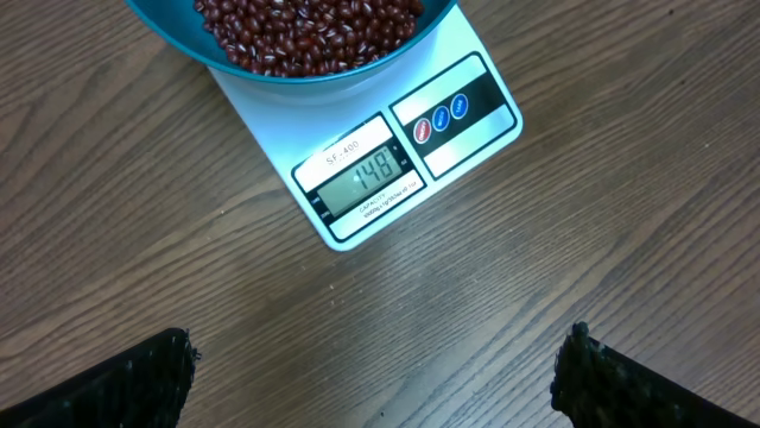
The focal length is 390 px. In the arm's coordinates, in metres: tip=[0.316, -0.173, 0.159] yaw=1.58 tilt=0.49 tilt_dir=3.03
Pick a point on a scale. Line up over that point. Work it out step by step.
Scale: at (371, 144)
Where the gripper would land: (364, 271)
Error right in the picture ~ 0.004 m
Error up in the picture ~ 0.082 m
Picture right, in the arm's axes = (cos(yaw), sin(yaw)) = (cos(1.58), sin(1.58)) = (-0.009, 1.000)
Picture up, in the arm's axes = (-sin(yaw), cos(yaw)) = (-1.000, -0.009)
Move = error right * picture right + error up * picture up = 0.004 * (-0.009, 1.000) + 0.082 * (-1.000, -0.009) = (-0.082, 0.003) m
New position = tip + move = (0.316, -0.173) + (-0.082, 0.003) = (0.234, -0.170) m
Length of the move = sqrt((-0.082)**2 + 0.003**2) = 0.082 m
Lined up before the move (within 0.02 m)? 0.082 >= 0.02, so no
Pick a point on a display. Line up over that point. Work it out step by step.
Display: at (375, 170)
Where the gripper would land: (364, 271)
Error right in the picture ~ 0.007 m
Error up in the picture ~ 0.066 m
Picture right, in the arm's axes = (cos(yaw), sin(yaw)) = (cos(1.58), sin(1.58)) = (-0.009, 1.000)
Picture up, in the arm's axes = (-sin(yaw), cos(yaw)) = (-1.000, -0.009)
Move = error right * picture right + error up * picture up = 0.007 * (-0.009, 1.000) + 0.066 * (-1.000, -0.009) = (-0.066, 0.006) m
New position = tip + move = (0.316, -0.173) + (-0.066, 0.006) = (0.250, -0.167) m
Length of the move = sqrt((-0.066)**2 + 0.006**2) = 0.066 m
Lined up before the move (within 0.02 m)? 0.066 >= 0.02, so no
